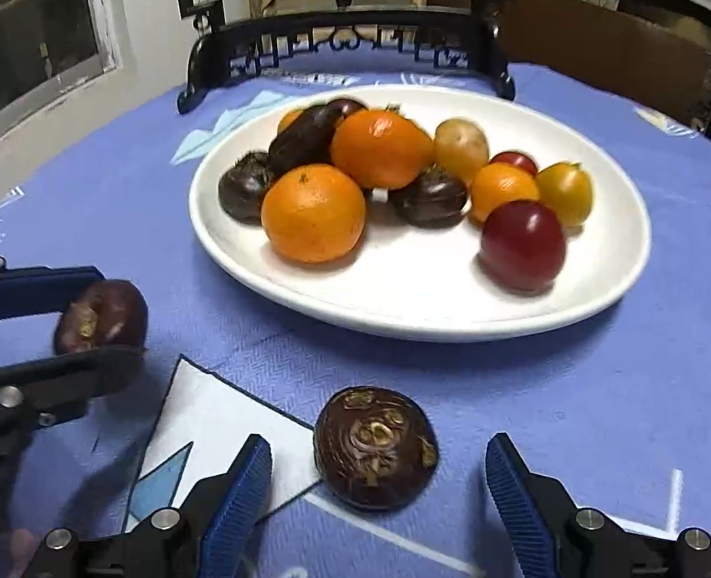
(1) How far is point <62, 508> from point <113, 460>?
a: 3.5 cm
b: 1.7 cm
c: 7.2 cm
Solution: a
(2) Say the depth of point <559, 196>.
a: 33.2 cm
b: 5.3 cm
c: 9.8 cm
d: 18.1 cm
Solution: d
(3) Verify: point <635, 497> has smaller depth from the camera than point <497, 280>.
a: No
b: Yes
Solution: b
